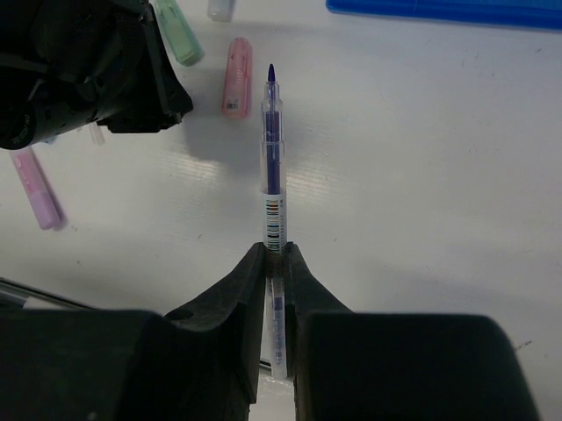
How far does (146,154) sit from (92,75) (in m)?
0.208

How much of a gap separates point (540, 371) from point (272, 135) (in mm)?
333

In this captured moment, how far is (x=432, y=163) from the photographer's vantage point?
12.75 inches

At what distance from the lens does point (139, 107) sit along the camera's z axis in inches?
11.08

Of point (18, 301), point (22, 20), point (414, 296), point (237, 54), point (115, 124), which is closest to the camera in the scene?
point (22, 20)

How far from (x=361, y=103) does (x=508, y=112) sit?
133 millimetres

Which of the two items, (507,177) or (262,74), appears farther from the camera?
(262,74)

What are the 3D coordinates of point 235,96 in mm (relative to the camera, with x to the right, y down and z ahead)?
(-55, -114, 354)

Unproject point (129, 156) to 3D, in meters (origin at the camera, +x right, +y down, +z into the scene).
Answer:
(-0.183, -0.059, 0.394)

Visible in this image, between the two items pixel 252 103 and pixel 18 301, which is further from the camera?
pixel 18 301

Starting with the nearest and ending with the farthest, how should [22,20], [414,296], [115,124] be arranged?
1. [22,20]
2. [115,124]
3. [414,296]

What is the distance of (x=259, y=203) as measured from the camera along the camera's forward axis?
35.9 cm

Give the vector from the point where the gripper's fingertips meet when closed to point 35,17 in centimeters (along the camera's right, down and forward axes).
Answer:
(-10.9, -10.5, 0.6)

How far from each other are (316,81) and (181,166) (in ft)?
0.562

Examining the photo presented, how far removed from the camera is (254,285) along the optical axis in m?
0.097

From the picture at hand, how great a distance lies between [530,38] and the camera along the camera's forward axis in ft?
1.014

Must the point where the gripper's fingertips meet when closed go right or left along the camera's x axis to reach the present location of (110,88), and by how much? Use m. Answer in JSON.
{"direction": "left", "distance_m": 0.114}

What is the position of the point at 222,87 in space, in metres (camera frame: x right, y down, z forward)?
(-0.071, -0.131, 0.371)

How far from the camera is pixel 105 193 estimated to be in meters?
0.400

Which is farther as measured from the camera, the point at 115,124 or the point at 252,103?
the point at 252,103

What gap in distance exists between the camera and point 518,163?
1.011ft

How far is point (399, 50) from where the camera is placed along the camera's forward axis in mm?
333

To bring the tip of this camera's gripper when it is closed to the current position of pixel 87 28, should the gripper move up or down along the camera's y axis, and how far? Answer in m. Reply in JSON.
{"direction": "up", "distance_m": 0.107}

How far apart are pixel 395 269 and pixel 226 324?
290 millimetres

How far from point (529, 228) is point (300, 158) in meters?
0.220

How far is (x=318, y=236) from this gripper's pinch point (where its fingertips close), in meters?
0.200

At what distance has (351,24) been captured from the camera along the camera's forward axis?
34.4 centimetres
